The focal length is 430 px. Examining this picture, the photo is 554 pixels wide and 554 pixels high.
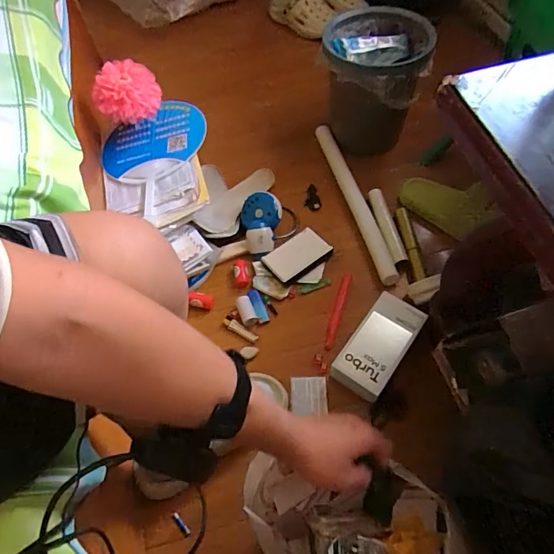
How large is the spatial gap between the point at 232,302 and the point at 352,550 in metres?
0.552

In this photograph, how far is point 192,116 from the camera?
3.320ft

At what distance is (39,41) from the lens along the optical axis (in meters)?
0.764

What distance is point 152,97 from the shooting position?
0.949 metres

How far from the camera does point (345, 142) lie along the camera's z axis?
43.15 inches

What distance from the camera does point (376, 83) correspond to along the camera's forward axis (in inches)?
35.08

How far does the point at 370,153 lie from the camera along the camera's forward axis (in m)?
1.076

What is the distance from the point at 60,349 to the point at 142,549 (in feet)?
1.938

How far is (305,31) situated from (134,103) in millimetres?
757

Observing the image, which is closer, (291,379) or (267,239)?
(291,379)

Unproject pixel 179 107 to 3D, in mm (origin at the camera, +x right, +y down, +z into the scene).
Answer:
(-239, -417, 1038)

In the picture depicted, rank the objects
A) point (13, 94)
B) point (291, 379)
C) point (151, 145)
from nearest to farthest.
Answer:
point (13, 94) < point (291, 379) < point (151, 145)

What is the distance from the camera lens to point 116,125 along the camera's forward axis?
103.0cm

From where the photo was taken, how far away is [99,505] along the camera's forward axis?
26.95 inches

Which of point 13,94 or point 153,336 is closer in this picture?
point 153,336

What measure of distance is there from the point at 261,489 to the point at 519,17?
0.996 meters

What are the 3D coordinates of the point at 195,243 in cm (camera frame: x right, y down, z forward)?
(-17.8, -7.4, 92.2)

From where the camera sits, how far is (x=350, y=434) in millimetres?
438

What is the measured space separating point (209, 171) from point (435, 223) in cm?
57.1

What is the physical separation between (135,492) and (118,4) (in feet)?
5.034

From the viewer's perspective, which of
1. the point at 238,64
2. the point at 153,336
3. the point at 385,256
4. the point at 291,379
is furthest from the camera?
the point at 238,64

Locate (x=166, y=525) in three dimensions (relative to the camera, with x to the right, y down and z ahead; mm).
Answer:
(-181, 408, 702)
